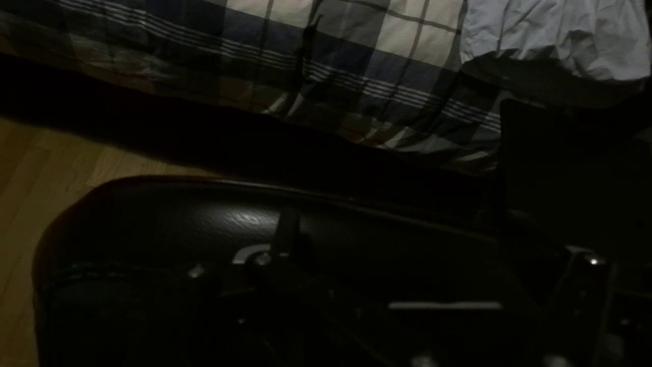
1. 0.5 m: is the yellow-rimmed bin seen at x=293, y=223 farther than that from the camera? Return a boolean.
I don't see any yellow-rimmed bin in this image.
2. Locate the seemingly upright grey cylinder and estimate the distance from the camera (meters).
This photo doesn't show any seemingly upright grey cylinder.
3. Please report the distance between the lens and the plaid cover seen at x=356, y=66. Tell me briefly.
0.767 m, roughly.
4. What distance separates the spot at pixel x=41, y=57 from the spot at pixel x=431, y=115? Answer in a sentence.
I'd say 0.904 m.
5. does the spot at pixel x=154, y=171 sit further than 0.46 m away from the lens
Return a boolean.
true
